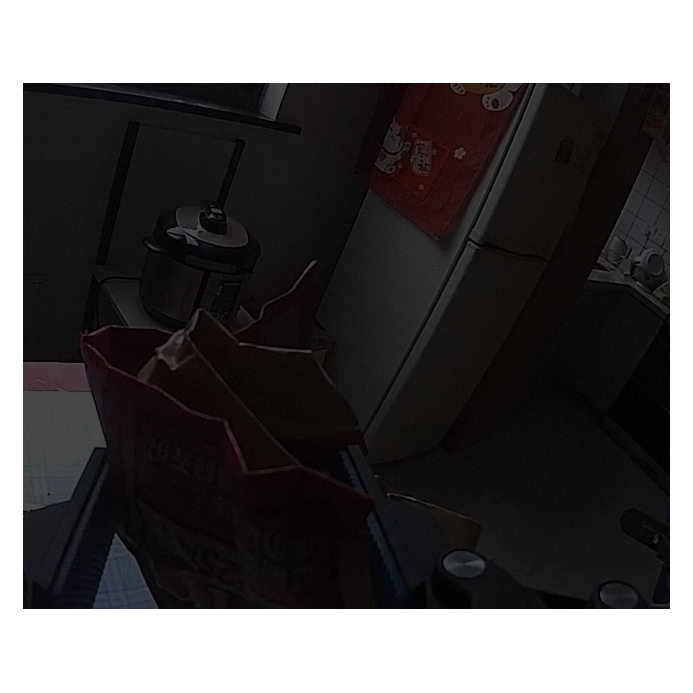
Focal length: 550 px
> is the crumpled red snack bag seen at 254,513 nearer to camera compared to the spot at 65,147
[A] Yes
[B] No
[A]
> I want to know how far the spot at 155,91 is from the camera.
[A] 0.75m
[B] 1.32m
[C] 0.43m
[B]
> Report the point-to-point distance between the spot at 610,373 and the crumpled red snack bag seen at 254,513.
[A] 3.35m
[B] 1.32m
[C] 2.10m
[A]
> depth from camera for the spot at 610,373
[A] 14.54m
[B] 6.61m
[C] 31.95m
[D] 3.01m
[D]
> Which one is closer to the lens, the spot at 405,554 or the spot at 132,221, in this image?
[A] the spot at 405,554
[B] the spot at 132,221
[A]
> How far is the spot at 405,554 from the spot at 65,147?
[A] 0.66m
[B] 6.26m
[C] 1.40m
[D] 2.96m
[C]
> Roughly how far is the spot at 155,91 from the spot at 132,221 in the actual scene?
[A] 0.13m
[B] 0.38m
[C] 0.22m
[B]
